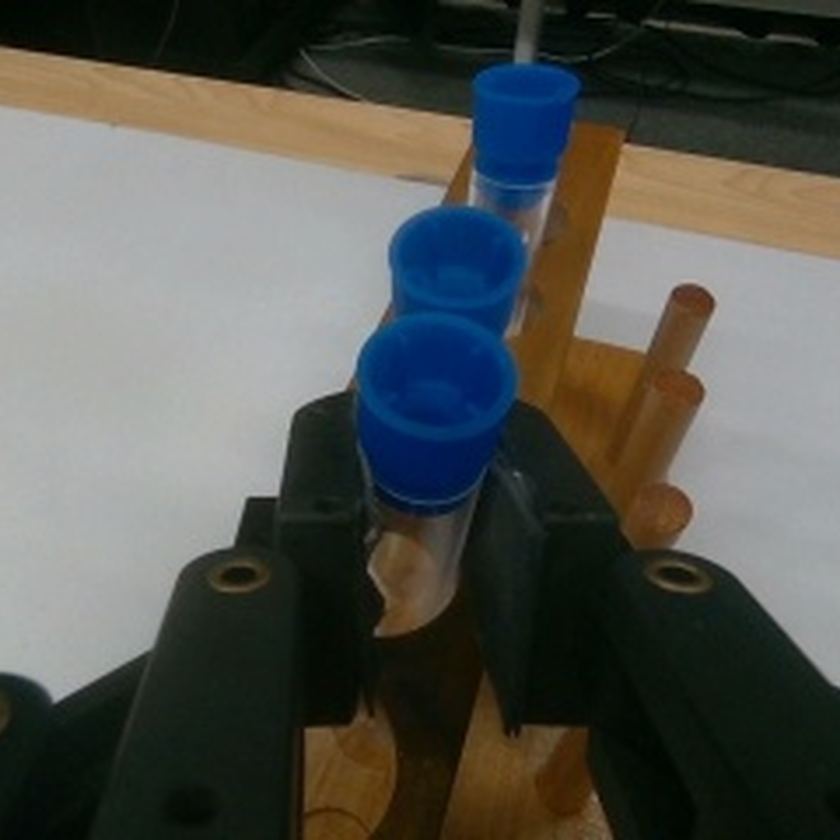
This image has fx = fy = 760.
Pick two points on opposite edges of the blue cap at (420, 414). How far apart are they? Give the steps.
Actual size ≈ 1.2 cm
Edges: (358, 414), (505, 414)
Size in the image = 505 − 358 = 147 px
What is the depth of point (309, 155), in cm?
38.5
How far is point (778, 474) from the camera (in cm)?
21.9
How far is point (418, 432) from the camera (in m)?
0.06
